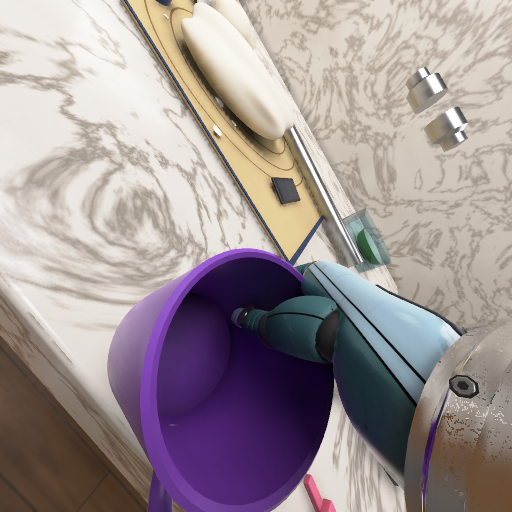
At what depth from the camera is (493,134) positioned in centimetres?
112.0

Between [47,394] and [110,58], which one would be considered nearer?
[110,58]

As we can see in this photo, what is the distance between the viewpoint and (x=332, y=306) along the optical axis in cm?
7.9

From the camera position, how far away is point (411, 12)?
42.26 inches

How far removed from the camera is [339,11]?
1.178 meters

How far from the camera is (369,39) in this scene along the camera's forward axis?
3.845 ft

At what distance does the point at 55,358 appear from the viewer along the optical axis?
17.3cm

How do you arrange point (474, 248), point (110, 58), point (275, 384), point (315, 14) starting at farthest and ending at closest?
1. point (474, 248)
2. point (315, 14)
3. point (110, 58)
4. point (275, 384)

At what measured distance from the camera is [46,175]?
208 millimetres

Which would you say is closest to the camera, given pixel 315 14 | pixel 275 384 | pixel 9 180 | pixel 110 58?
pixel 275 384

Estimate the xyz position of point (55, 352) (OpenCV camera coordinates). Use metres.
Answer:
(-0.157, 0.075, 0.169)

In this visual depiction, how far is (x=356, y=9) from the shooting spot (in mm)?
1148

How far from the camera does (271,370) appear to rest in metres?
0.133

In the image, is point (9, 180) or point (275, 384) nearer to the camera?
point (275, 384)

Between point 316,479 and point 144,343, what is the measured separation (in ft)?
1.320

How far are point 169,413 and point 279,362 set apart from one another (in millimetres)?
76

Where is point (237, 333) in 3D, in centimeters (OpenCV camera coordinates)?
(-1.4, 6.0, 16.8)

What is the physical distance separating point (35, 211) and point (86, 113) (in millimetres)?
154

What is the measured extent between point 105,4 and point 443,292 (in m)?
2.055

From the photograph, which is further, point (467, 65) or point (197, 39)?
point (467, 65)

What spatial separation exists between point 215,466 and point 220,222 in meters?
0.325

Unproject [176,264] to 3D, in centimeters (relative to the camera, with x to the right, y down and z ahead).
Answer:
(-10.1, 1.1, 27.6)

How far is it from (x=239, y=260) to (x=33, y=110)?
295mm
